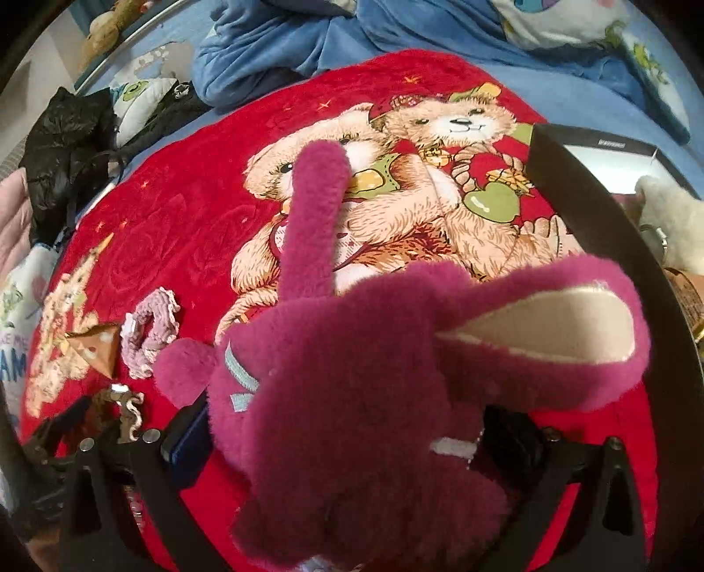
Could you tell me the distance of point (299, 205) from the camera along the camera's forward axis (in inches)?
5.65

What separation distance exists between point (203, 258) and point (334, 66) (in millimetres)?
427

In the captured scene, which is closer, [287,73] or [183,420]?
[183,420]

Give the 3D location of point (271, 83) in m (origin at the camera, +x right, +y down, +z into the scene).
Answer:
(-0.161, -0.437, 0.406)

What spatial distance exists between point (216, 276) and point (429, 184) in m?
0.150

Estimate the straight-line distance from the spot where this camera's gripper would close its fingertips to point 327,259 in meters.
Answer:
0.058

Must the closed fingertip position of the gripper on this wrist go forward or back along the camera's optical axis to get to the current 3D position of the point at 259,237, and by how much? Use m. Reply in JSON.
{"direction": "forward", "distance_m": 0.039}

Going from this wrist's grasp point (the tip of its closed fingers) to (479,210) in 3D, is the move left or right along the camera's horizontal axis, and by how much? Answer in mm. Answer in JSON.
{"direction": "right", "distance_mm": 73}

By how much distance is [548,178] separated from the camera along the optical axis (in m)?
0.119

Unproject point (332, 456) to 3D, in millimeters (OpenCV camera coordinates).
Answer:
(-5, 41, 62)

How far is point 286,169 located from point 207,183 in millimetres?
103

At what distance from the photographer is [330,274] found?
136 mm

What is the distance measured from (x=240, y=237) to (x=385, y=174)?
0.110 m

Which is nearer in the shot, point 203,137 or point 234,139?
point 234,139

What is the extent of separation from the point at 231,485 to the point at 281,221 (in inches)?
6.26

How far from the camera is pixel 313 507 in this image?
55 mm

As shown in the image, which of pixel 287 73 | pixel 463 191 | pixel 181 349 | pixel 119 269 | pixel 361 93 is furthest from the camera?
pixel 287 73

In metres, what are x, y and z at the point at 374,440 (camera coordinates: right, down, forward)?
(0.006, 0.037, 0.064)

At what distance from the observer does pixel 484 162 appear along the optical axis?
154mm

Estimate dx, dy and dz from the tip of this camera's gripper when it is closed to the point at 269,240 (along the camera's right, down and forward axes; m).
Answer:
(-0.053, -0.074, 0.035)

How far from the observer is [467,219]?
137 mm

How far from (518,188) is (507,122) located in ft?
0.306

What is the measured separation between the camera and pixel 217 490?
0.097 meters

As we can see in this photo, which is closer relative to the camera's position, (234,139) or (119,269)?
(119,269)

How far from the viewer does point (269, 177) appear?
20.7cm

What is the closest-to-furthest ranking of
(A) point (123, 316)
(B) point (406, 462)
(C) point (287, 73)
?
(B) point (406, 462)
(A) point (123, 316)
(C) point (287, 73)

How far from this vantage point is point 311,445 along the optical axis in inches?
2.47
